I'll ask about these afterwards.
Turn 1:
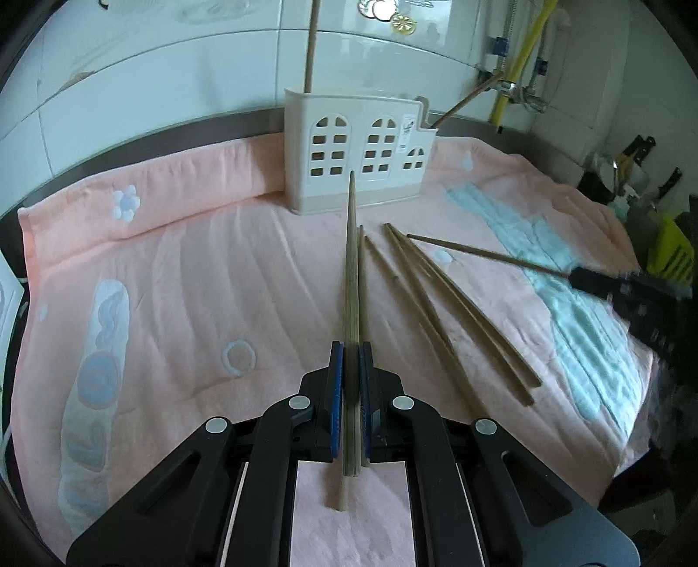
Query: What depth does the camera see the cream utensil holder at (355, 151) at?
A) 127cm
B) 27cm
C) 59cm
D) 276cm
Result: B
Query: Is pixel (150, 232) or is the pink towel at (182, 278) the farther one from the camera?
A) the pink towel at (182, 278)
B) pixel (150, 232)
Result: B
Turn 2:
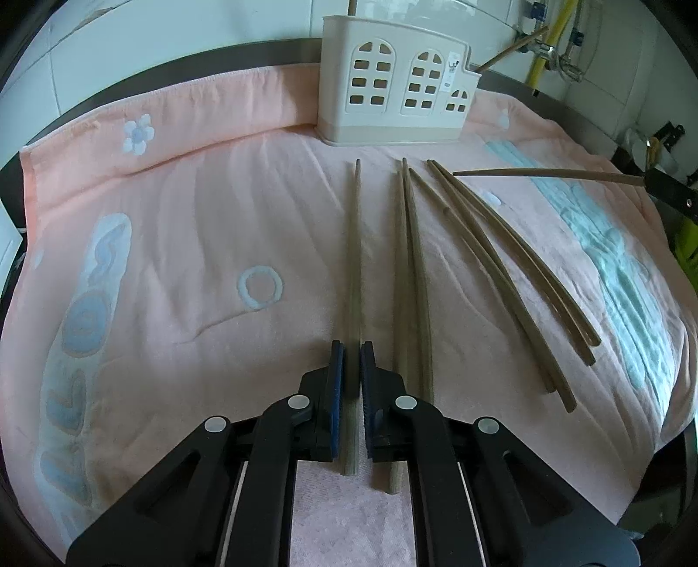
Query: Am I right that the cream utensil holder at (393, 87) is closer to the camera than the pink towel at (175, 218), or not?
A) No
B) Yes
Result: A
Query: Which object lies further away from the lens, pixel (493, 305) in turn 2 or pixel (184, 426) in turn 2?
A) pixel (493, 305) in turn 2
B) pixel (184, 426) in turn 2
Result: A
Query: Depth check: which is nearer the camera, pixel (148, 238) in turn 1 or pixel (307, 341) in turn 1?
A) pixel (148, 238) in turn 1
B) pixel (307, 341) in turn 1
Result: B
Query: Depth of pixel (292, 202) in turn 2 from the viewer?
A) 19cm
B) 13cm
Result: A
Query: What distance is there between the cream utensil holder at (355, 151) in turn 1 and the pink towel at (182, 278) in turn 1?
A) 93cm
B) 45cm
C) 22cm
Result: C
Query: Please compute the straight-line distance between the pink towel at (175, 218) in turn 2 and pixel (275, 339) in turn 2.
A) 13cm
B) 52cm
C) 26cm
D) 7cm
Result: A
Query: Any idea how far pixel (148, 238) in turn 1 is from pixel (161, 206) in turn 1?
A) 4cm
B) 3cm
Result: A
